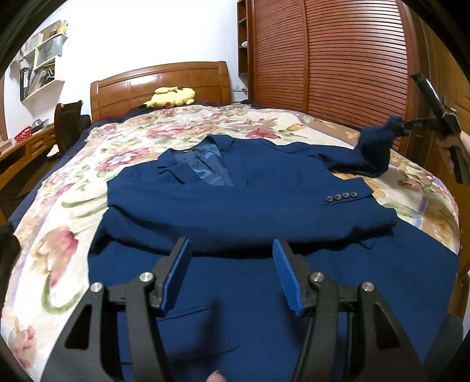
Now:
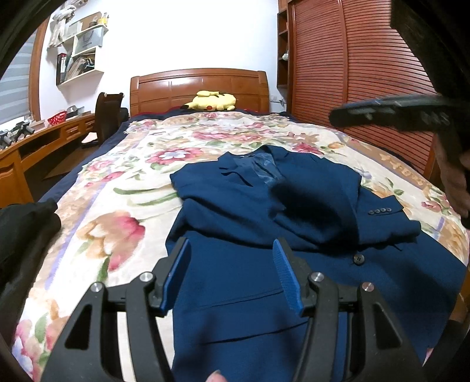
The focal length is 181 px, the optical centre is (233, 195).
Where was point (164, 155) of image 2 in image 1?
[112, 160]
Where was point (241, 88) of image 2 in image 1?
[201, 80]
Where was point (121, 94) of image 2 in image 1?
[80, 102]
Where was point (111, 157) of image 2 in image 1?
[68, 169]
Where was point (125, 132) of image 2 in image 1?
[86, 140]
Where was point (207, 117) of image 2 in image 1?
[165, 114]
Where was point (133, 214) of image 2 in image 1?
[71, 228]
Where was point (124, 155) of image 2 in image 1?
[79, 165]
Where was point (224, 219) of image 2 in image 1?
[138, 228]
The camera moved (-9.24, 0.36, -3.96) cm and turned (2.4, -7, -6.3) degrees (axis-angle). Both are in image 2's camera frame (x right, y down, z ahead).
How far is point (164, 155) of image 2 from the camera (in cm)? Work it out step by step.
Same point in image 1: (112, 160)
Lens distortion: too large to triangulate
Depth: about 61.9 cm
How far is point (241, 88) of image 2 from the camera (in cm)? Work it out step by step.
Same point in image 1: (201, 80)
Lens distortion: too large to triangulate
Depth: about 168.1 cm
